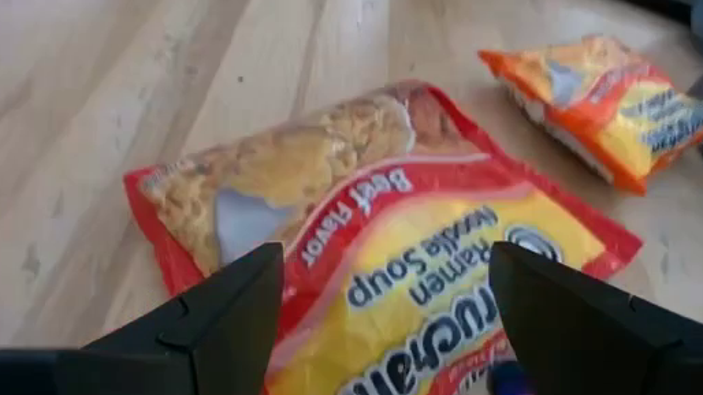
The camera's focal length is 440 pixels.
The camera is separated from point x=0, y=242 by 14.3 cm.
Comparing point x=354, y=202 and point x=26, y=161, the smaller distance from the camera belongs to point x=354, y=202.
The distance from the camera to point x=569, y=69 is 26.5 cm.
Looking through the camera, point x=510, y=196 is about 17.0 cm away.
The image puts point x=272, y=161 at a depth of 14.7 cm.
